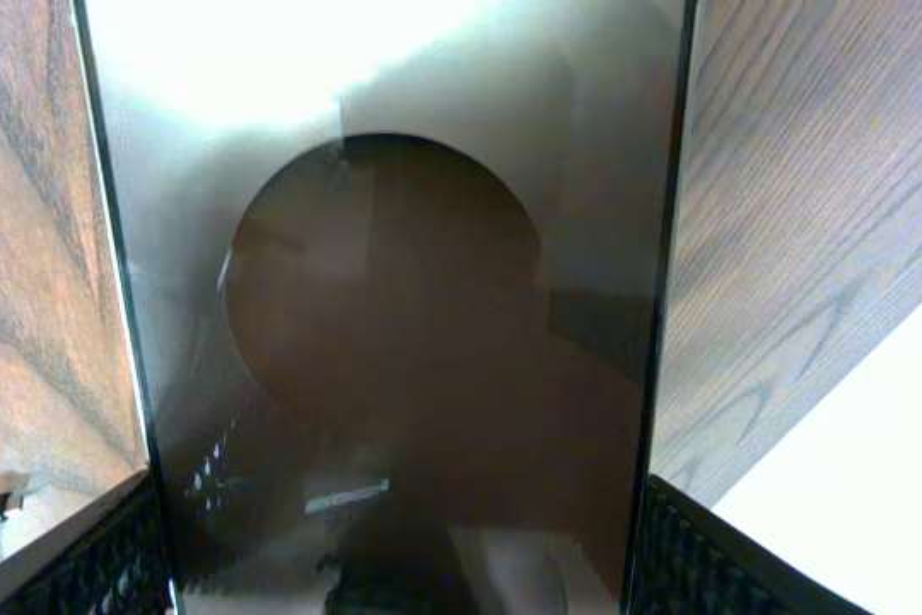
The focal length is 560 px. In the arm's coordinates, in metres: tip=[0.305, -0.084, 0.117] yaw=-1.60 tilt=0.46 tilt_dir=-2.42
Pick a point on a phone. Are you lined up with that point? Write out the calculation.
Phone: pixel (407, 342)
Where the gripper would land: (404, 503)
Error right in the picture ≈ 0.003 m
Error up in the picture ≈ 0.032 m
Picture right, in the arm's axes = (cos(yaw), sin(yaw)) = (cos(-1.60), sin(-1.60)) = (-0.029, -1.000)
Picture up, in the arm's axes = (-sin(yaw), cos(yaw)) = (1.000, -0.029)
Move = error right × picture right + error up × picture up = 0.003 × (-0.029, -1.000) + 0.032 × (1.000, -0.029) = (0.032, -0.004) m
Goal = tip + move = (0.305, -0.084) + (0.032, -0.004) = (0.337, -0.088) m
Distance to move = √(0.032² + (-0.004)²) = 0.032 m
Lined up (within 0.02 m)? 0.032 ≥ 0.02, so no
